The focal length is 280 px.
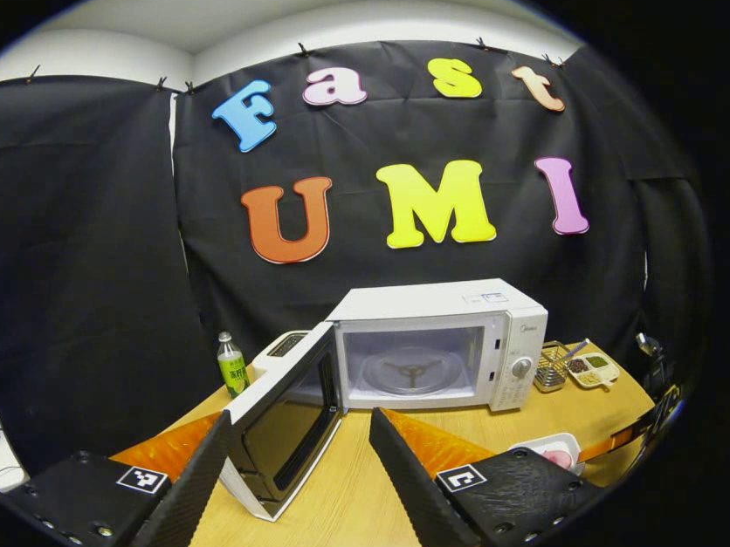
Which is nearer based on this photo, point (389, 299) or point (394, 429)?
point (394, 429)

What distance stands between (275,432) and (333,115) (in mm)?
991

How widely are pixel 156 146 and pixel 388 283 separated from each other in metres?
0.991

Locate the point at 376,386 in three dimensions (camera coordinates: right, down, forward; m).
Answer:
(0.034, 0.275, 0.558)

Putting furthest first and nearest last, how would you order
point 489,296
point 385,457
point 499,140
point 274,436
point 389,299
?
point 499,140 > point 389,299 > point 489,296 > point 274,436 > point 385,457

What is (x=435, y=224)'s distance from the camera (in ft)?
2.724

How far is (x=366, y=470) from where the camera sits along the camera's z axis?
1.145 feet

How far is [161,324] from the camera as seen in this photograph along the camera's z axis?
71.3 centimetres

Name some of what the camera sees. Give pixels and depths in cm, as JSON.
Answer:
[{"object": "microwave door", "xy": [285, 417], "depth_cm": 30.6}, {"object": "microwave oven", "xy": [442, 344], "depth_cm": 68.9}, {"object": "green bottle", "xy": [232, 365], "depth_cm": 53.9}]

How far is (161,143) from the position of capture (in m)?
0.714

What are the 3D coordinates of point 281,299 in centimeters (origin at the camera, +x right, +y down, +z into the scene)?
(-26.6, 9.5, 85.9)

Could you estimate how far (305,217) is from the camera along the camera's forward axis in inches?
33.14

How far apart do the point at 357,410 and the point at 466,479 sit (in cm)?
52.7

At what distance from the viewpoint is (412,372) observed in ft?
1.994

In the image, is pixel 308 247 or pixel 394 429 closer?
pixel 394 429

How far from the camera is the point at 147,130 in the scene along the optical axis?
653 mm

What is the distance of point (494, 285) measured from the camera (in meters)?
0.615

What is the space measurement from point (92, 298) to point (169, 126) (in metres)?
0.829
